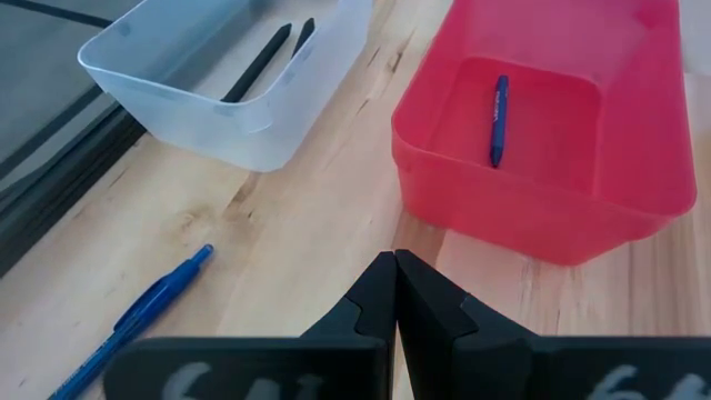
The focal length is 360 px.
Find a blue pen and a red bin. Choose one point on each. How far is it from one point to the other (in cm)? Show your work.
Blue pen: pixel (167, 289), depth ~ 18.8 cm
Red bin: pixel (591, 185), depth ~ 22.6 cm
Gap across the image ~ 25.4 cm
Depth gap = 22.6 - 18.8 = 3.8 cm
Distance = sqrt(gap across the image**2 + depth gap**2) = sqrt(25.4**2 + 3.8**2) = 25.7 cm
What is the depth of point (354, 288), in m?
0.079
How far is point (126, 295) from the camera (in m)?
0.194
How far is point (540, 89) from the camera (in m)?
0.274
